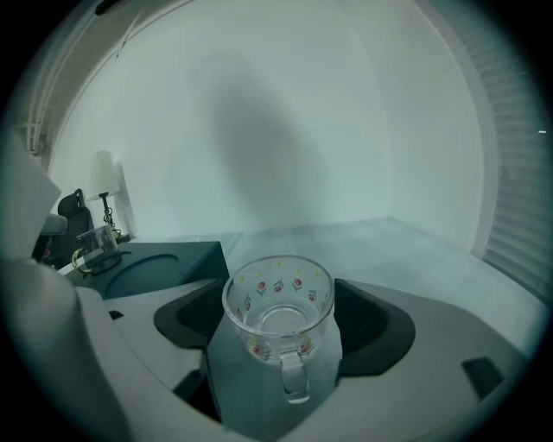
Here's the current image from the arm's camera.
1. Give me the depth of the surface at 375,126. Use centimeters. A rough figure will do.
29 centimeters.
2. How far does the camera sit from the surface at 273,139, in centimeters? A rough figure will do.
31 centimeters.
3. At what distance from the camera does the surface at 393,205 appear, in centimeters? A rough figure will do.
34 centimeters.
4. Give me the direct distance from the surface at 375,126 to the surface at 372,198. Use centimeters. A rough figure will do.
22 centimeters.
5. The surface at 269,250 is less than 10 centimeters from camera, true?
No.
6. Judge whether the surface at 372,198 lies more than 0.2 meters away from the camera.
Yes.
